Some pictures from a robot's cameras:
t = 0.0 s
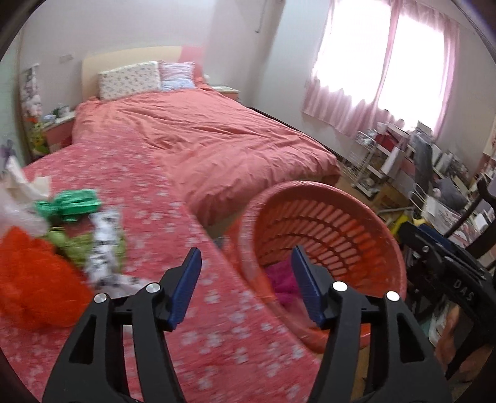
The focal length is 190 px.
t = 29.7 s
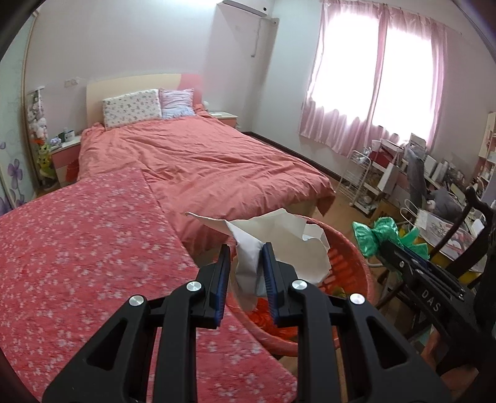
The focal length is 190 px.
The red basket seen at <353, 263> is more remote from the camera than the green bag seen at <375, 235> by 0.6 feet.
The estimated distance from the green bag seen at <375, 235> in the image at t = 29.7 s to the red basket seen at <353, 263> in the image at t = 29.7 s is 0.7 feet.
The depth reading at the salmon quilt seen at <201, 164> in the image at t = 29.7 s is 3.5 feet.
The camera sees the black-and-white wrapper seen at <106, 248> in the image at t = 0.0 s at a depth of 0.5 feet.
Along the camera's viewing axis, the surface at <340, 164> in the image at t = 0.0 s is 7.1 feet out.
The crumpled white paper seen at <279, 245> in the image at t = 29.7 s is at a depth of 0.5 feet.
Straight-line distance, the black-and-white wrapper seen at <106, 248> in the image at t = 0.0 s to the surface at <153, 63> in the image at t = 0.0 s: 7.3 feet.
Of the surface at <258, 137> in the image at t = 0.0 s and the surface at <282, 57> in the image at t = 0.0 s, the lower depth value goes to the surface at <258, 137> in the image at t = 0.0 s.
